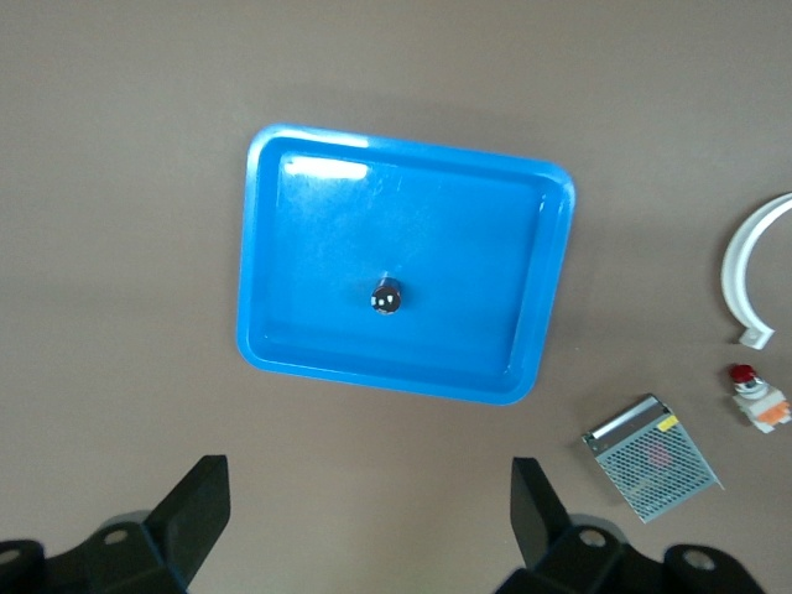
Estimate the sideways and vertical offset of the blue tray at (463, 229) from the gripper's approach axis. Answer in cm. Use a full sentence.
In the tool frame, pointing the fingers straight at the blue tray at (463, 229) calls for a shift of 7.8 centimetres right and 10.9 centimetres up.
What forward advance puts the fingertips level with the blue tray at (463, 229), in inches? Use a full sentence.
Along where the gripper points, the separation between its tips and the blue tray at (463, 229) is 14.5 inches.
